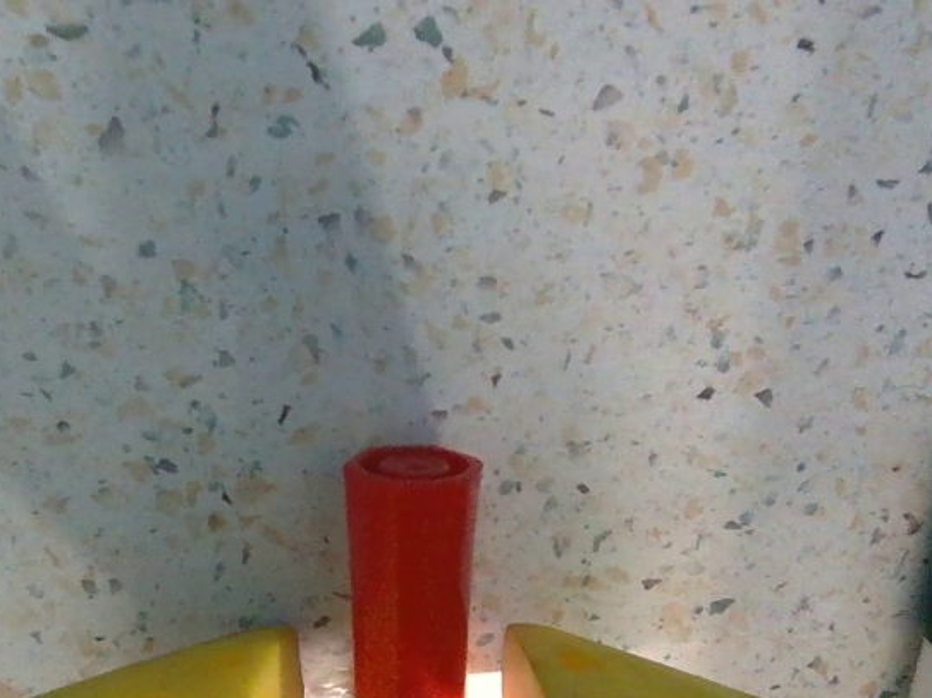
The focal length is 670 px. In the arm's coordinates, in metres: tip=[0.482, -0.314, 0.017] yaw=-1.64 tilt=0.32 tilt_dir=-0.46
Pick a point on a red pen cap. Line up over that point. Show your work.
Red pen cap: at (413, 569)
Spot straight below the gripper: (395, 657)
Offset right in the image ≈ 0.001 m
Offset up in the image ≈ 0.017 m
Image right, in the arm's axes = (cos(yaw), sin(yaw)) = (cos(-1.64), sin(-1.64)) = (-0.069, -0.998)
Image up, in the arm's axes = (-sin(yaw), cos(yaw)) = (0.998, -0.069)
Move = offset right * image right + offset up * image up = 0.001 * (-0.069, -0.998) + 0.017 * (0.998, -0.069) = (0.017, -0.002) m
Target = tip + move = (0.482, -0.314) + (0.017, -0.002) = (0.499, -0.316) m
Distance to move = sqrt(0.017^2 + (-0.002)^2) = 0.017 m
Lined up before the move (within 0.02 m)? 0.017 < 0.02, so yes
